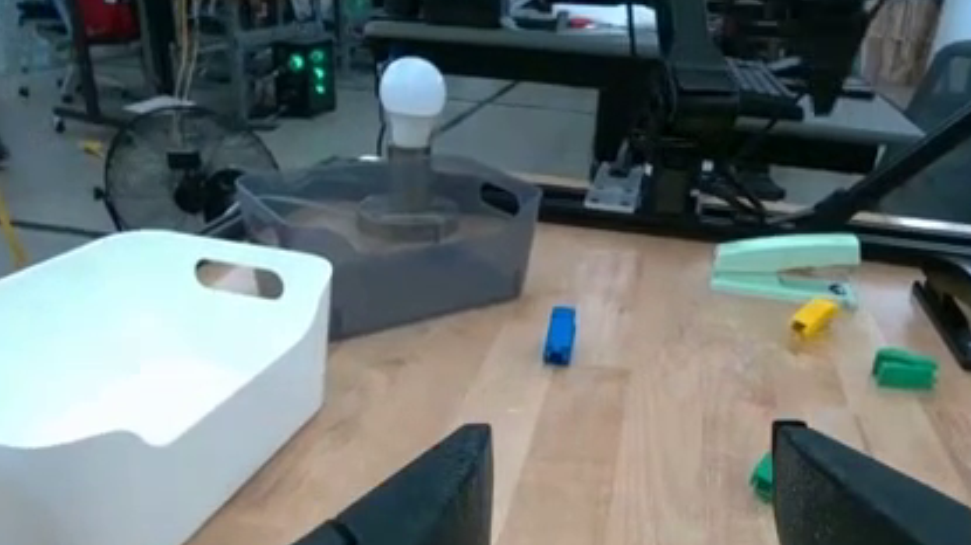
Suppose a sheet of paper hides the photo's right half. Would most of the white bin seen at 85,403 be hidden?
no
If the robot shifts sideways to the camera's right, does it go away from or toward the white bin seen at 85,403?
away from
